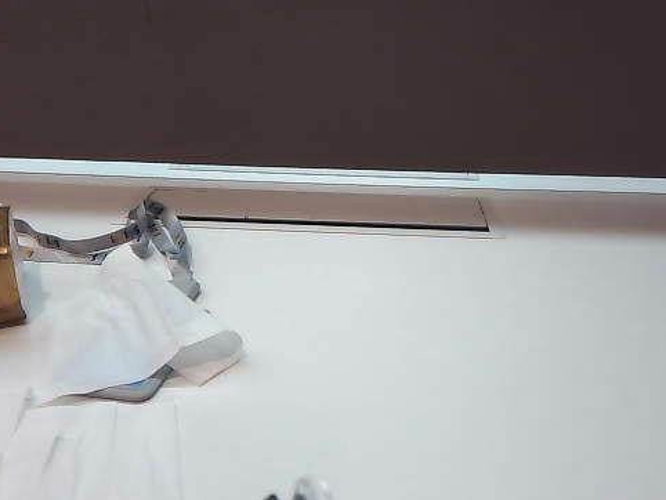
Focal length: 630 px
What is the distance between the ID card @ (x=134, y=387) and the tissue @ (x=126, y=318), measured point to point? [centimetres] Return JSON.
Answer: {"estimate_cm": 6.9}
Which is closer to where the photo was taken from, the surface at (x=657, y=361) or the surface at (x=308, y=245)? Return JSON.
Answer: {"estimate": "surface at (x=657, y=361)"}
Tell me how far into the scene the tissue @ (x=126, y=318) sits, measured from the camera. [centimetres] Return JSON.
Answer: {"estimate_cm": 44.5}
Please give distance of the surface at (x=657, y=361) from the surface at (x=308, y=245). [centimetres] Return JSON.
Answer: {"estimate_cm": 31.1}
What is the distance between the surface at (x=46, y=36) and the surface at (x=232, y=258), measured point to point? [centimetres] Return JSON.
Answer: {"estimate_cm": 35.7}
